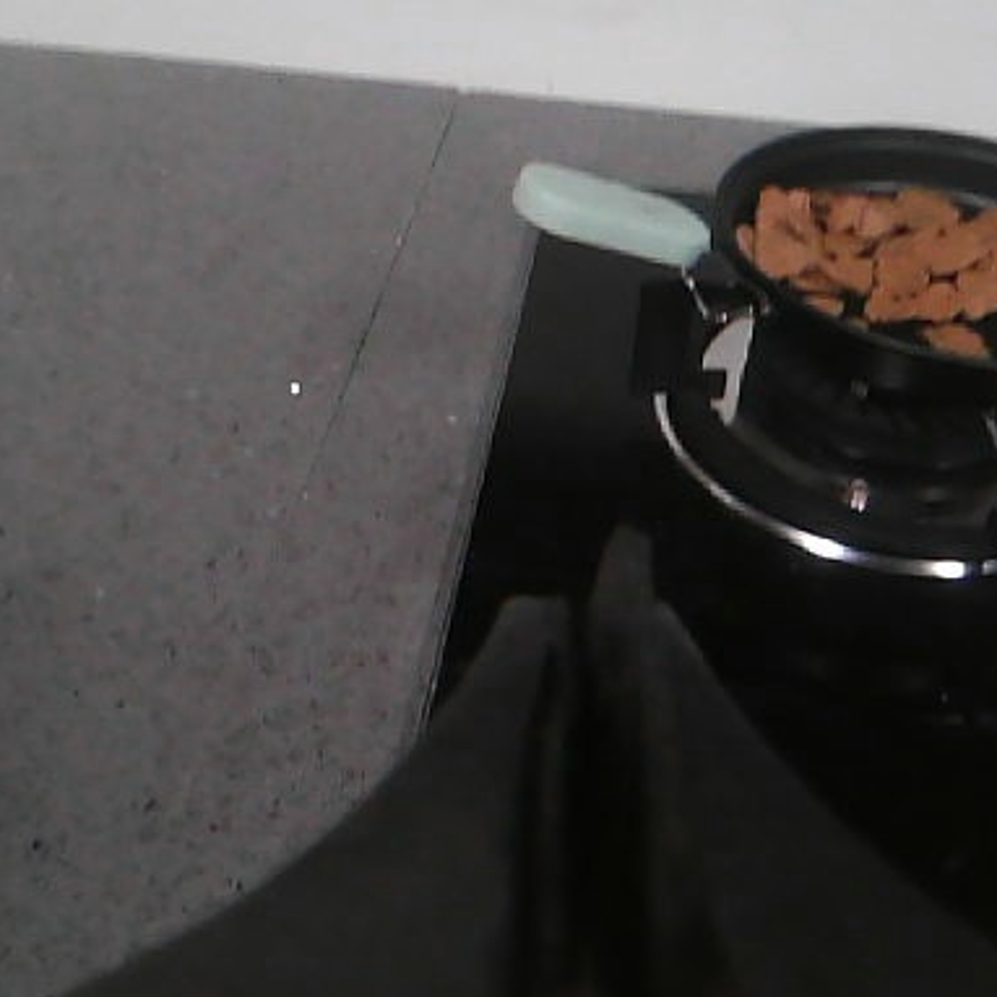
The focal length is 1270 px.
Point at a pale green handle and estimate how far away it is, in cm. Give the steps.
Position in the image: (573, 204)
Edge pixels: (514, 188), (709, 243)
Size in the image = sqrt((709 - 514)**2 + (243 - 188)**2) = 203 px
Physical size ~ 6.2 cm
Depth = focal length * physical size / size in the image = 1270 * 6.2 / 203 = 38.8 cm
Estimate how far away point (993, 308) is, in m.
0.43
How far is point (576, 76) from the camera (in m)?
0.71
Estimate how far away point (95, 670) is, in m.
0.38
